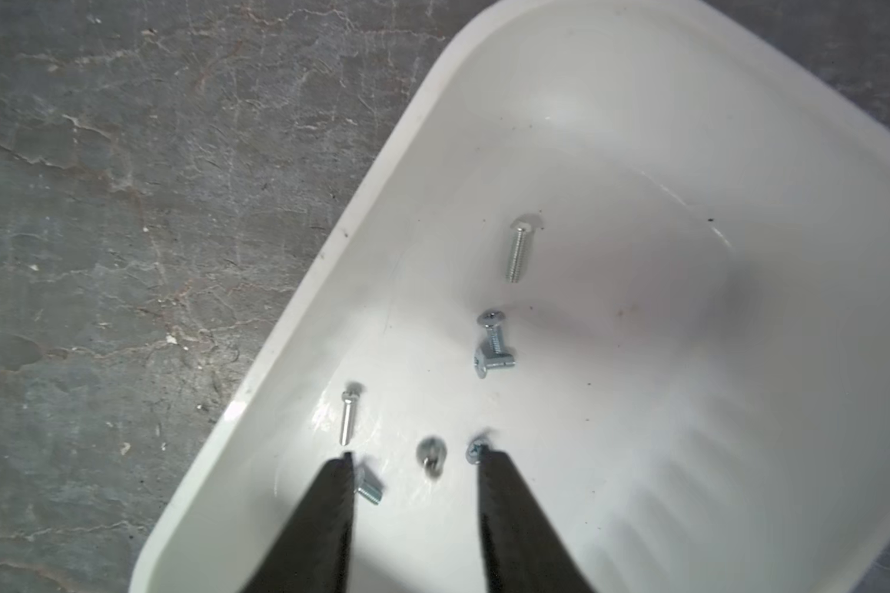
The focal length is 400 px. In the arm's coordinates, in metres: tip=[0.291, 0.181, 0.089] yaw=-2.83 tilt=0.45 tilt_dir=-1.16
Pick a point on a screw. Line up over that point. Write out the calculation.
Screw: at (521, 226)
Where the gripper would land: (427, 385)
Gap right in the image ≈ 0.039 m
Gap up in the image ≈ 0.064 m
Image right, in the arm's axes = (cos(yaw), sin(yaw)) = (cos(-2.83), sin(-2.83)) = (-0.952, -0.307)
Image up, in the arm's axes = (-sin(yaw), cos(yaw)) = (0.307, -0.952)
Move = gap right × image right + gap up × image up = 0.039 × (-0.952, -0.307) + 0.064 × (0.307, -0.952) = (-0.017, -0.073) m
Goal = tip + move = (0.291, 0.181) + (-0.017, -0.073) = (0.274, 0.108) m
Distance to move = √((-0.017)² + (-0.073)²) = 0.075 m
Lined up before the move (within 0.02 m)? 0.075 ≥ 0.02, so no
